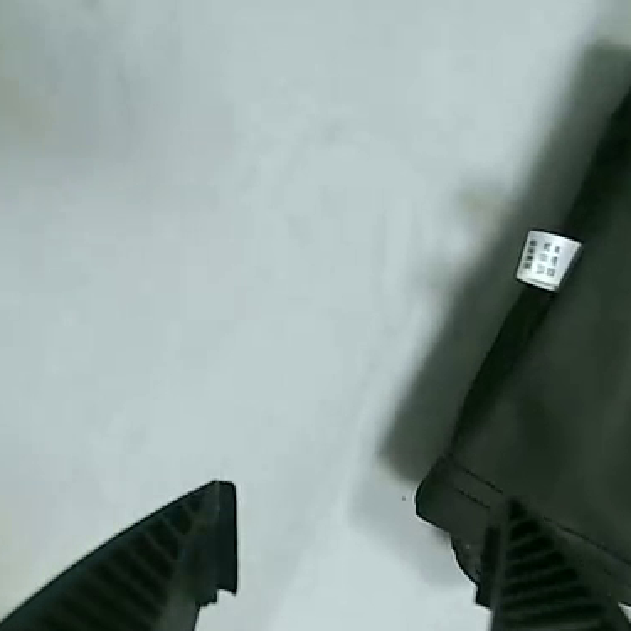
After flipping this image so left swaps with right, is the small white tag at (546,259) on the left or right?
Left.

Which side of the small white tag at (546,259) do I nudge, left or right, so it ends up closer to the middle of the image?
Right.

